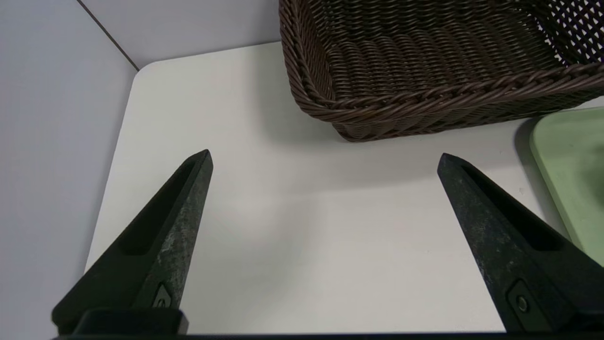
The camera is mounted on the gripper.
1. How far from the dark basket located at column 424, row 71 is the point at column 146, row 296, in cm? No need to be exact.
33 cm.
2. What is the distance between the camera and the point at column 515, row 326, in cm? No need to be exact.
8 cm.
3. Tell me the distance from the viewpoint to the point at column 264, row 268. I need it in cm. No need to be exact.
27 cm.
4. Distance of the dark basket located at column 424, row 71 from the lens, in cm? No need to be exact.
32 cm.
